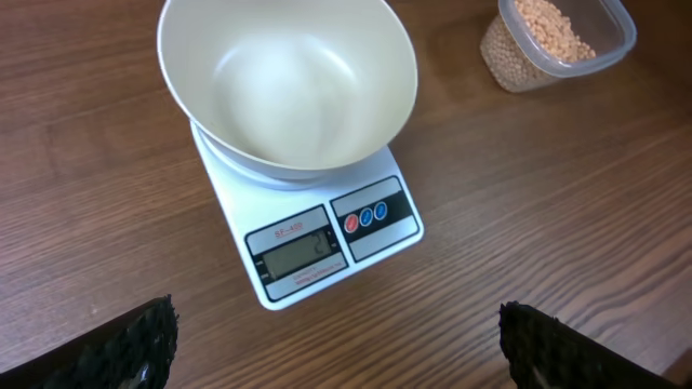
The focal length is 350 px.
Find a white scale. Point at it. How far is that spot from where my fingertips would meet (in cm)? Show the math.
Where the fingertips would meet: at (343, 319), depth ≈ 9.5 cm
White scale: at (316, 231), depth ≈ 27.9 cm
Ahead = object depth - fingertip depth = 27.9 - 9.5 = 18.4 cm
Right of the fingertips ≈ -2.3 cm
Down from the fingertips ≈ -0.5 cm
Total distance = sqrt(ahead^2 + right^2 + down^2) = sqrt(18.4^2 + (-2.3)^2 + (-0.5)^2) = 18.5 cm
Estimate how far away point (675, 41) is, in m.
0.533
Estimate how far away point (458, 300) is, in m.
0.315
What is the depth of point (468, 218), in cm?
34.3
